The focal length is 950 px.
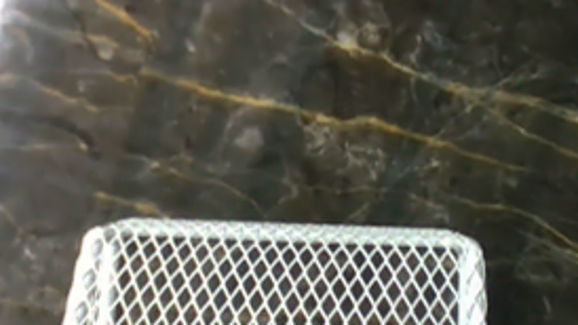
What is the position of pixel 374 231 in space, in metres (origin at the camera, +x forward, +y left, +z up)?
(0.291, -0.026, -0.021)

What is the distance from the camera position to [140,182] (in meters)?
0.30

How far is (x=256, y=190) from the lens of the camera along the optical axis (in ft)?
0.97

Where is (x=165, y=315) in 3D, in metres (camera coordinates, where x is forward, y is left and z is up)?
(0.287, 0.037, -0.046)

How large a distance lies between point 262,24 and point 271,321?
9.3 centimetres

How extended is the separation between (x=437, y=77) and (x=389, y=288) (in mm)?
68

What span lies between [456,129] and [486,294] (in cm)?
5.2

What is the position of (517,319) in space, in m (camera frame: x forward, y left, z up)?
(0.285, -0.070, -0.048)

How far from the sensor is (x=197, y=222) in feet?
0.97

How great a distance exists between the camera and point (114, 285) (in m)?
0.28

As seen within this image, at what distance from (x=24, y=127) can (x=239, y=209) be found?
2.81 inches

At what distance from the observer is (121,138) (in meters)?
0.30

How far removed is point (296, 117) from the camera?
29.8 cm

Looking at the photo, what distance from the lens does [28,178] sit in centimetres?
30.1

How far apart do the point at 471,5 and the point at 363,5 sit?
3.4 centimetres

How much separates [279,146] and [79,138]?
6.2cm

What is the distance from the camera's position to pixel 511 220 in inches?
11.39

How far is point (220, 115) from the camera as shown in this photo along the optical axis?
30.0 cm
